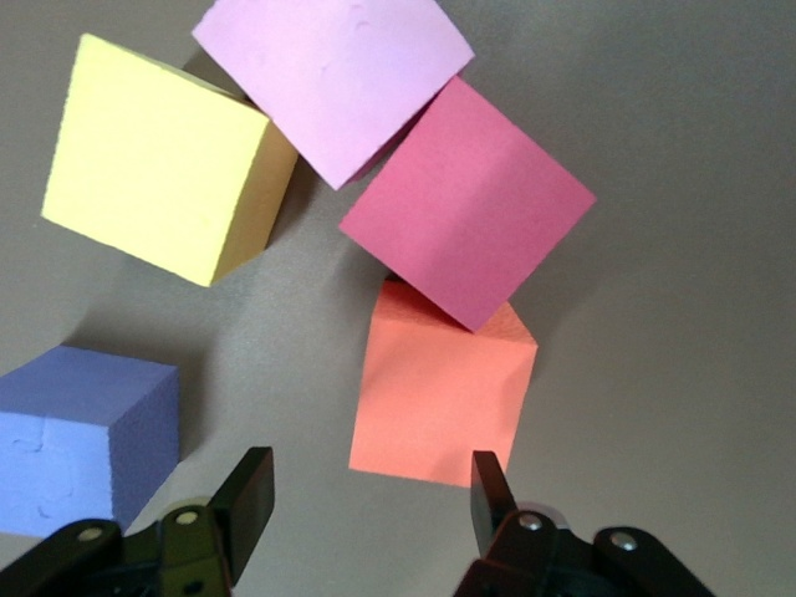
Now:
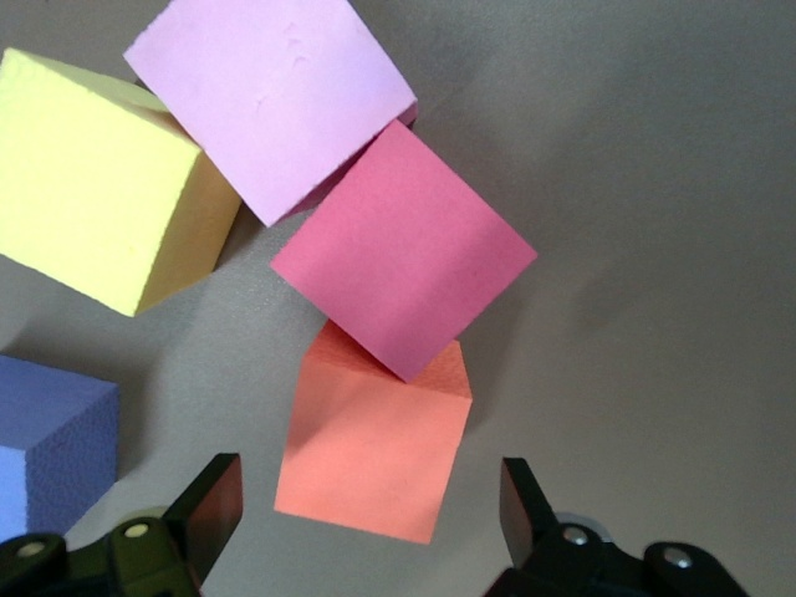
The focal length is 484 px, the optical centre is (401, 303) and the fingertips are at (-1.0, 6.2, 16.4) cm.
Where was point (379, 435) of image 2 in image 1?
[447, 387]
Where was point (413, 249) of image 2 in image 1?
[476, 201]
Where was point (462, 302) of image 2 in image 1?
[525, 250]
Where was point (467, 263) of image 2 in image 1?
[528, 211]
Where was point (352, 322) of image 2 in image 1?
[420, 277]
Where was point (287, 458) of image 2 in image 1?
[360, 415]
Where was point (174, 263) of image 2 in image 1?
[241, 235]
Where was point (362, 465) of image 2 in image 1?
[432, 418]
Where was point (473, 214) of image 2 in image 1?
[533, 162]
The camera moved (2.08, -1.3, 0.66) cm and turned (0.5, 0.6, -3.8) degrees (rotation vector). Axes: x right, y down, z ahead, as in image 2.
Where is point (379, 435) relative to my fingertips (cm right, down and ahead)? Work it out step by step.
Match in image 1: (447, 387)
Lens distortion: small
With the camera's turn undone = (447, 387) rotated by (-0.5, -0.6, 3.8) degrees = (436, 394)
Disparity in x = 436 − 379 = 57 px
Pixels from centre = 436 − 401 = 35 px
Depth = (focal length × move right − pixels from centre × move ahead) ÷ disparity = (484 × 2.08 − 35 × 0.66) ÷ 57 = (1006.72 − 23.1) ÷ 57 = 983.62 ÷ 57 = 17.3 cm
Right of the camera = (x − centre x) × depth ÷ focal length = (379 − 401) × 17.3 ÷ 484 = -0.8 cm
Down from the camera = (y − centre y) × depth ÷ focal length = (435 − 303) × 17.3 ÷ 484 = 4.7 cm
Offset = (right, down, depth) − fingertips = (-0.8, 4.7, 17.3) − (-1.0, 6.2, 16.4) = (0.2, -1.5, 0.9) cm
Between the fingers? maybe
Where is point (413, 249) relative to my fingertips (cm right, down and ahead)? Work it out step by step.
Match in image 1: (476, 201)
Lens distortion: small
With the camera's turn undone = (476, 201) rotated by (-0.5, -0.6, 3.8) degrees = (477, 211)
Disparity in x = 477 − 413 = 64 px
Pixels from centre = 477 − 401 = 76 px
Depth = (focal length × move right − pixels from centre × move ahead) ÷ disparity = (484 × 2.08 − 76 × 0.66) ÷ 64 = (1006.72 − 50.16) ÷ 64 = 956.56 ÷ 64 = 14.9 cm
Right of the camera = (x − centre x) × depth ÷ focal length = (413 − 401) × 14.9 ÷ 484 = 0.4 cm
Down from the camera = (y − centre y) × depth ÷ focal length = (249 − 303) × 14.9 ÷ 484 = -1.7 cm
Offset = (right, down, depth) − fingertips = (0.4, -1.7, 14.9) − (-1.0, 6.2, 16.4) = (1.4, -7.9, -1.5) cm
Between the fingers? no
